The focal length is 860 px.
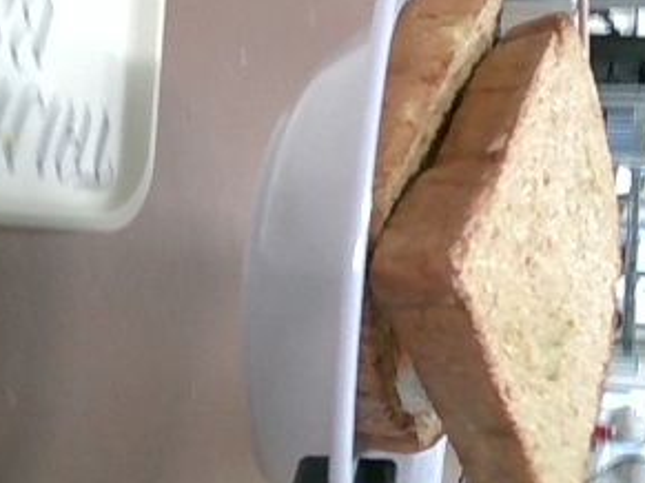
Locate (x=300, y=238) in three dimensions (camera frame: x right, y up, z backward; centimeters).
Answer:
(-0.4, 0.1, -16.5)

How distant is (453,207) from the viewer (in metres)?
0.181

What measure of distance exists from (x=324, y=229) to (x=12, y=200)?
0.628ft

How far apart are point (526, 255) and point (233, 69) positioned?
0.318m

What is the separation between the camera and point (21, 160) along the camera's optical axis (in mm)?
316

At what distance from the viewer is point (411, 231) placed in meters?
0.177

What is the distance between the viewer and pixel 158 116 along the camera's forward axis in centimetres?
41.1

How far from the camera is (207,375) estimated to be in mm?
476

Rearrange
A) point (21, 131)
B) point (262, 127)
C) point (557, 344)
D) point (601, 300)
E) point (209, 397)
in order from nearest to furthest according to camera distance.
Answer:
point (557, 344), point (601, 300), point (21, 131), point (209, 397), point (262, 127)

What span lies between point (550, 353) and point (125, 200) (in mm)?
221

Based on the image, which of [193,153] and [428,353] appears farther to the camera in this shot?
[193,153]

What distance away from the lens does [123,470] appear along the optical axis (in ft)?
1.303

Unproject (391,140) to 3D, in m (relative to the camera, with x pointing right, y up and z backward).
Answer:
(0.016, 0.023, -0.191)

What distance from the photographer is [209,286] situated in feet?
1.556

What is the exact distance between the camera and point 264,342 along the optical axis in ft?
0.577

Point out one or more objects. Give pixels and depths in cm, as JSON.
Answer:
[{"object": "plate", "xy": [293, 273], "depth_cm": 16.5}]

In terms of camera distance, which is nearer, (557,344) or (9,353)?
(557,344)

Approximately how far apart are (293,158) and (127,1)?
0.760ft
